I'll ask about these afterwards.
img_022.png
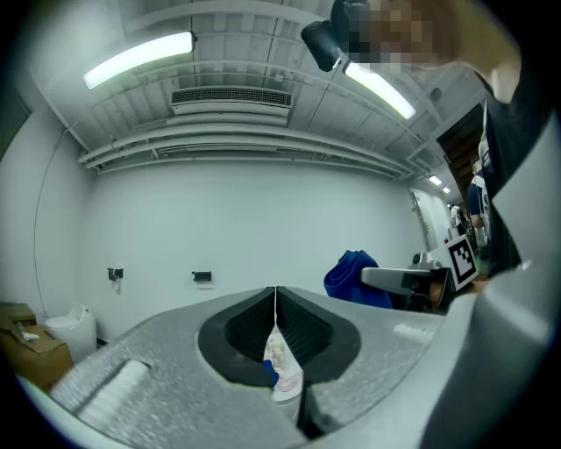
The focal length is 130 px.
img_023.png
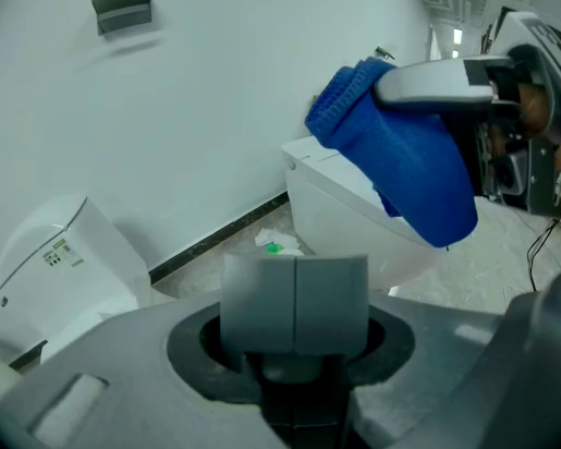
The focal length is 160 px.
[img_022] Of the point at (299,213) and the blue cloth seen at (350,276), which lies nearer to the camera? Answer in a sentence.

Between the point at (299,213) and the blue cloth seen at (350,276), the lens is nearest to the blue cloth seen at (350,276).

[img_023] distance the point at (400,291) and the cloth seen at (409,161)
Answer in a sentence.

Between the point at (400,291) and the cloth seen at (409,161), the distance is 0.83 metres.

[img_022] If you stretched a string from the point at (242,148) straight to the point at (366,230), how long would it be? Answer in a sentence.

As the crow flies, the point at (242,148) to the point at (366,230) is 2.16 metres.

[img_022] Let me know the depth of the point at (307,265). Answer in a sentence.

The point at (307,265) appears at a camera distance of 1.45 metres.

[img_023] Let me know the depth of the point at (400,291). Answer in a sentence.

The point at (400,291) sits 0.66 metres from the camera.

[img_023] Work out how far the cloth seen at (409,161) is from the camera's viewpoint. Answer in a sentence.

The cloth seen at (409,161) has a depth from the camera of 0.09 metres.

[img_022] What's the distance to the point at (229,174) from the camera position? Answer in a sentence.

The distance between the lens and the point at (229,174) is 1.60 metres.

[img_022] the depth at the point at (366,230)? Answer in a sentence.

The point at (366,230) has a depth from the camera of 1.79 metres.

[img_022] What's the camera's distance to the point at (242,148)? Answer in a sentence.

Seen from the camera, the point at (242,148) lies at a depth of 1.62 metres.

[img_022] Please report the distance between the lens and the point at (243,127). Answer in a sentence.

The point at (243,127) has a depth from the camera of 1.23 metres.

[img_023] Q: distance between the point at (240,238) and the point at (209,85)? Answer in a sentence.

The point at (240,238) and the point at (209,85) are 0.78 metres apart.

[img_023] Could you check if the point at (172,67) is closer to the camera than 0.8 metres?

Yep.

